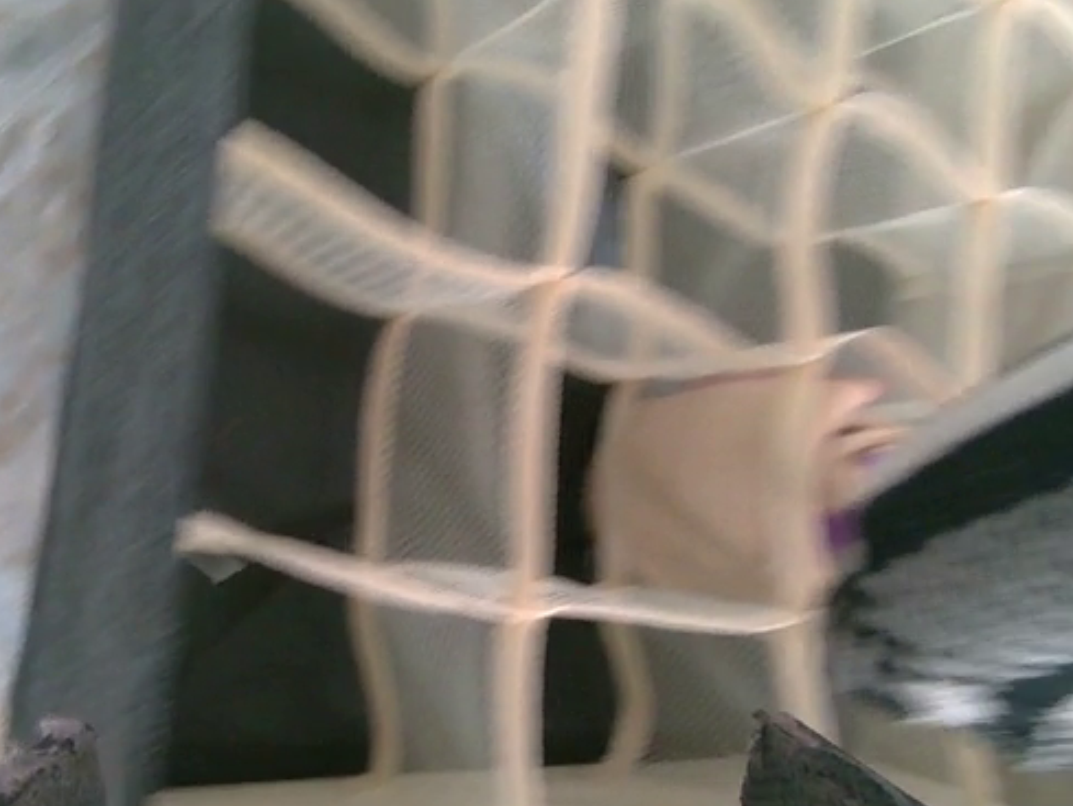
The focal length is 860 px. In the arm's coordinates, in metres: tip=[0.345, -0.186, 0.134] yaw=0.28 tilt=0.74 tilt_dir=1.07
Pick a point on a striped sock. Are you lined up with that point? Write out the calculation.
Striped sock: pixel (966, 618)
Going straight down, the gripper lands at: (133, 621)
Error right in the picture ≈ 0.080 m
Error up in the picture ≈ 0.011 m
Picture right, in the arm's axes = (cos(yaw), sin(yaw)) = (cos(0.28), sin(0.28)) = (0.961, 0.276)
Picture up, in the arm's axes = (-sin(yaw), cos(yaw)) = (-0.276, 0.961)
Move = error right × picture right + error up × picture up = 0.080 × (0.961, 0.276) + 0.011 × (-0.276, 0.961) = (0.074, 0.033) m
New position = tip + move = (0.345, -0.186) + (0.074, 0.033) = (0.419, -0.153) m
Distance to move = √(0.074² + 0.033²) = 0.081 m
Lined up (within 0.02 m)? 0.081 ≥ 0.02, so no
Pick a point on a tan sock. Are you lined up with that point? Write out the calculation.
Tan sock: pixel (703, 486)
Going straight down, the gripper lands at: (133, 621)
Error right in the picture ≈ 0.142 m
Error up in the picture ≈ 0.031 m
Picture right, in the arm's axes = (cos(yaw), sin(yaw)) = (cos(0.28), sin(0.28)) = (0.961, 0.276)
Picture up, in the arm's axes = (-sin(yaw), cos(yaw)) = (-0.276, 0.961)
Move = error right × picture right + error up × picture up = 0.142 × (0.961, 0.276) + 0.031 × (-0.276, 0.961) = (0.128, 0.069) m
New position = tip + move = (0.345, -0.186) + (0.128, 0.069) = (0.473, -0.117) m
Distance to move = √(0.128² + 0.069²) = 0.145 m
Lined up (within 0.02 m)? 0.145 ≥ 0.02, so no
